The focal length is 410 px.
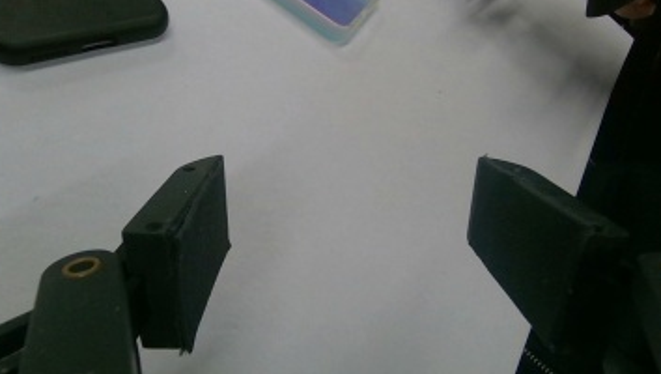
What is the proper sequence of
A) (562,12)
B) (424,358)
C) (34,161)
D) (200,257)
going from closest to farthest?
(200,257), (34,161), (424,358), (562,12)

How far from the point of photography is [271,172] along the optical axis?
7.22 inches

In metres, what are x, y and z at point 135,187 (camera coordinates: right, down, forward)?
(-0.076, 0.000, 0.152)

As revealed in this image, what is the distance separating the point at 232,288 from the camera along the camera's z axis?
0.498 ft

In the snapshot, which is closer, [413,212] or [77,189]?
[77,189]

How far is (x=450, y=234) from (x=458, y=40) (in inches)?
6.87

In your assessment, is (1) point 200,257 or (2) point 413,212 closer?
(1) point 200,257

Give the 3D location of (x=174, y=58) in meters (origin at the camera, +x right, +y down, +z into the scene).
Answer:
(-0.075, -0.061, 0.188)

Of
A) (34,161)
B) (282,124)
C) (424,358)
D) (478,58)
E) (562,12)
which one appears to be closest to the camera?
(34,161)

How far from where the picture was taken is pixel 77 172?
0.475ft

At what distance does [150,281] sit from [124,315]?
1.4 centimetres

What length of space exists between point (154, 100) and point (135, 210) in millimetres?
53

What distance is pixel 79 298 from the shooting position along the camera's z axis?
59 mm

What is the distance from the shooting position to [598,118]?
13.98 inches

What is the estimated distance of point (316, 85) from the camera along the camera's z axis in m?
0.22

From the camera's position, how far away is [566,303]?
7.7 cm

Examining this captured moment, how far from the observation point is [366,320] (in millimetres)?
171

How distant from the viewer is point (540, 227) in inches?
3.29

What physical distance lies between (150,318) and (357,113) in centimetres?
17.5

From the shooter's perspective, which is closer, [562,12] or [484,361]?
[484,361]

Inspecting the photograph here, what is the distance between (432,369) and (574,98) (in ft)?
0.95

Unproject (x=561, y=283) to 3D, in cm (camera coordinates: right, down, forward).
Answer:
(4.3, 1.8, 7.8)

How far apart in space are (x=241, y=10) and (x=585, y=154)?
0.887ft
